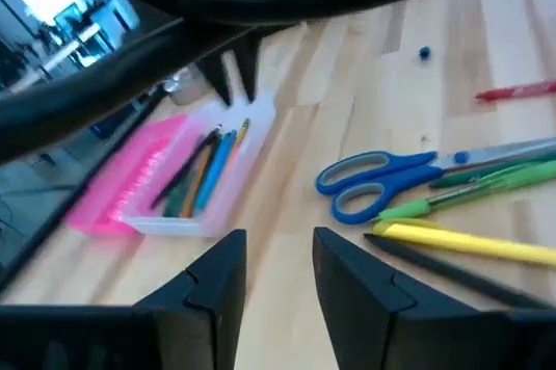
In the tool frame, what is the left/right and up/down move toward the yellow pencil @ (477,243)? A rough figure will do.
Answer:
Right by 5 in, then down by 2 in.
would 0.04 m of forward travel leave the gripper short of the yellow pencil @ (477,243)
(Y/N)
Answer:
Y.
